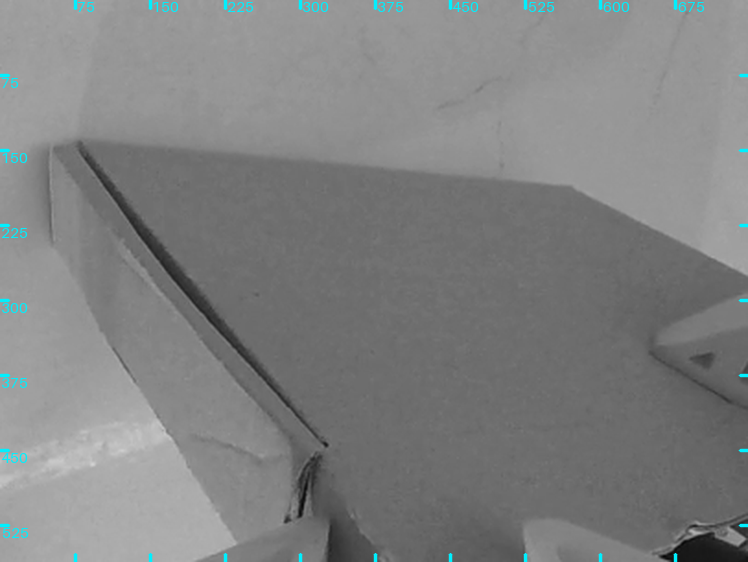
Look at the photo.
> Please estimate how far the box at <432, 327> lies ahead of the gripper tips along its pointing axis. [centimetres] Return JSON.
{"value_cm": 7.2}
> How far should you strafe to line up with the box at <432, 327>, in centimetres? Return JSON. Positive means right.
{"right_cm": 0.2}
